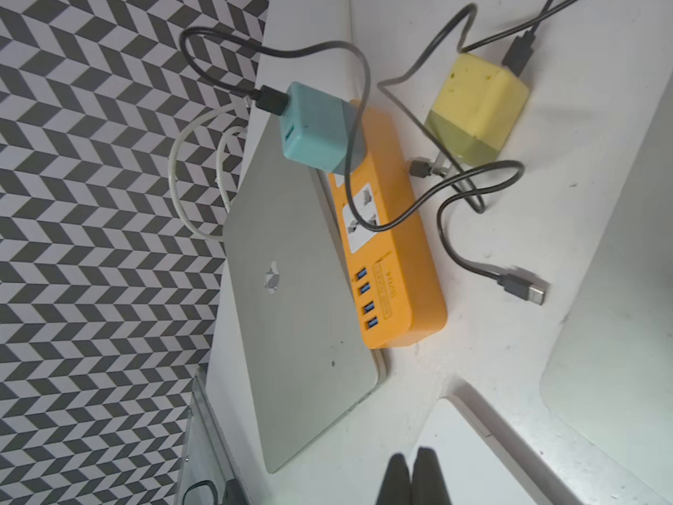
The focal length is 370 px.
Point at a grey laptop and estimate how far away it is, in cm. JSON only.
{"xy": [313, 365], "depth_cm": 29.9}
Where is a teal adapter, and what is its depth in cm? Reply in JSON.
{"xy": [316, 120], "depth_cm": 22.2}
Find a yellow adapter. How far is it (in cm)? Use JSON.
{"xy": [481, 100], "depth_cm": 18.6}
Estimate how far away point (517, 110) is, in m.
0.187
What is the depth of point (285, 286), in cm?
34.0
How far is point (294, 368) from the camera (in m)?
0.321
